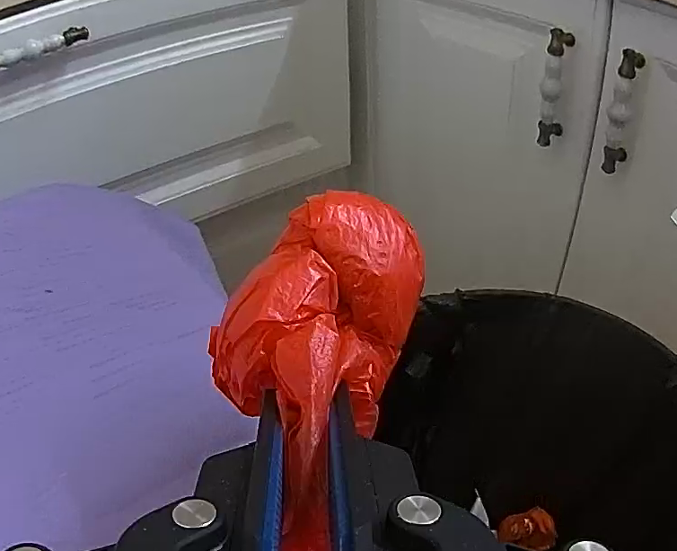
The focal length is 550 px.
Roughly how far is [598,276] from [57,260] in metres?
0.50

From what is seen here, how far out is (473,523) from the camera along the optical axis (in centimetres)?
7.5

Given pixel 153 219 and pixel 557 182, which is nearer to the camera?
pixel 153 219

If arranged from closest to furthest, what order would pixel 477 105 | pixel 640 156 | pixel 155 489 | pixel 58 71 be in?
pixel 155 489 → pixel 640 156 → pixel 58 71 → pixel 477 105

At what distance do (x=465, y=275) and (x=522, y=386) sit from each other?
0.36m

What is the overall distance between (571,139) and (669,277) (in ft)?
0.54

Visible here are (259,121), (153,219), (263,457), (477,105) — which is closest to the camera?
(263,457)

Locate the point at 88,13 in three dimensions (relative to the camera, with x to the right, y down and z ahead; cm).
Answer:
(-24.6, -26.2, 46.4)

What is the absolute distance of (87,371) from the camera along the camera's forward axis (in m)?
0.21

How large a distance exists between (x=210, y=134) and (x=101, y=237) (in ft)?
1.18

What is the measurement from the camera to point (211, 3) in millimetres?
537

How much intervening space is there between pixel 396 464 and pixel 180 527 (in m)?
0.04

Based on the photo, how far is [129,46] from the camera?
0.51 metres

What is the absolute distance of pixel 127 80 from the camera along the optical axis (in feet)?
1.74

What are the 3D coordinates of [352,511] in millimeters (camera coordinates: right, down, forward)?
(3, 37, 80)

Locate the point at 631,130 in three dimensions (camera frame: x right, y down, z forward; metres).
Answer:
(0.268, -0.129, 0.437)

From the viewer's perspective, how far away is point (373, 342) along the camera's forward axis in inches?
5.19

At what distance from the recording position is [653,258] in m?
0.47

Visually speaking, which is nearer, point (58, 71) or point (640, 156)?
point (640, 156)

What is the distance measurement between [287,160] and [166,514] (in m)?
0.67

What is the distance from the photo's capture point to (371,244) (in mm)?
134

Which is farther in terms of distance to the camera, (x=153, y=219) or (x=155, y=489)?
(x=153, y=219)

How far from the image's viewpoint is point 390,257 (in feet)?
0.44
